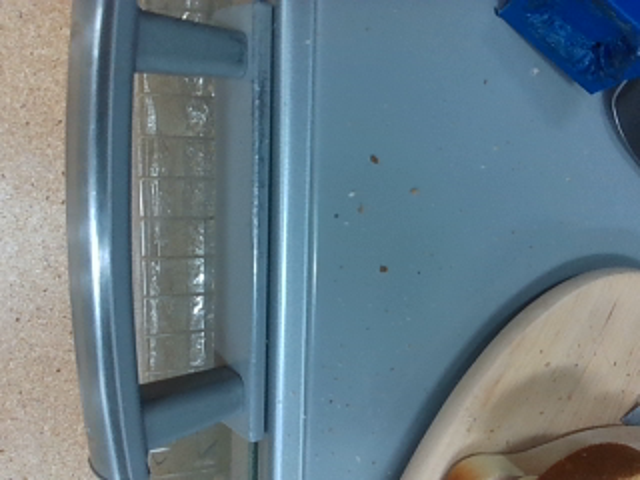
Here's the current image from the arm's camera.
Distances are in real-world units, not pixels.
**Question:** Can you measure the point at x=335, y=355 to the point at x=483, y=413? Round it.
**Answer:** It comes to 5 centimetres.

**Question:** How long would a straight line from the point at x=327, y=91 to the point at x=397, y=191 be? Round it.
**Answer:** approx 4 centimetres

**Question:** Depth check: which is nearer the camera, the point at x=79, y=453 or the point at x=397, y=191?
**Answer:** It looks like the point at x=397, y=191 is nearer.

**Question:** Can you tell how far the point at x=335, y=355 is from the camera? Round it.
**Answer:** It's 19 centimetres away.

**Question:** How far back from the lens is the point at x=267, y=405? Round it.
**Answer:** 19 centimetres.

**Question:** What's the camera's distance to the point at x=483, y=413? Round it.
**Answer:** About 20 centimetres from the camera.

**Question:** Less than 31 centimetres between the lens and the point at x=219, y=163? Return a boolean.
**Answer:** True

**Question:** i need the depth for the point at x=327, y=91
Round it.
**Answer:** Somewhere near 18 centimetres.

